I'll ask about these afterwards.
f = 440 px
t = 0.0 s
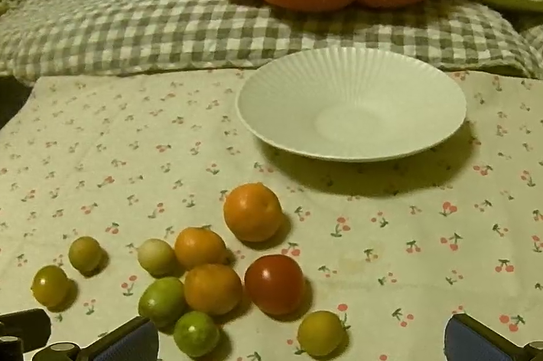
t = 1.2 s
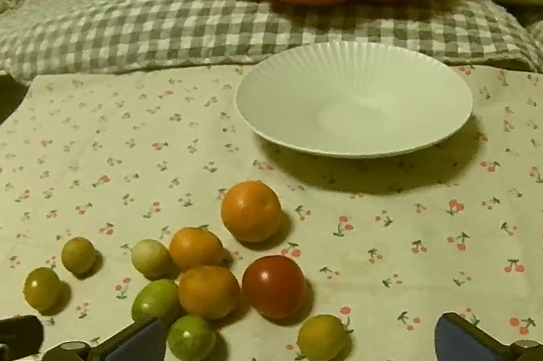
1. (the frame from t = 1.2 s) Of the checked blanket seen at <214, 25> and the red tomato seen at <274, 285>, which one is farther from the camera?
checked blanket
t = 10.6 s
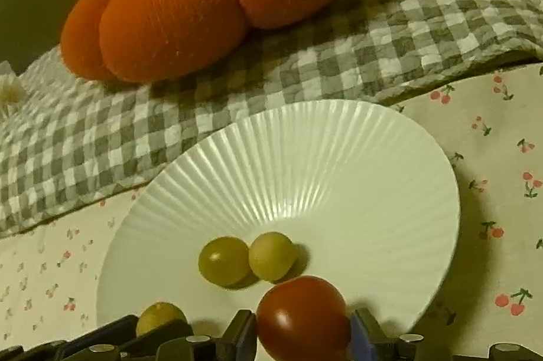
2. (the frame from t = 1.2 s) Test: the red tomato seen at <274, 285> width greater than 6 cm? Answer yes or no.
No
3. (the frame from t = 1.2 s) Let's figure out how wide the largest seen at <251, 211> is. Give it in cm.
4.1
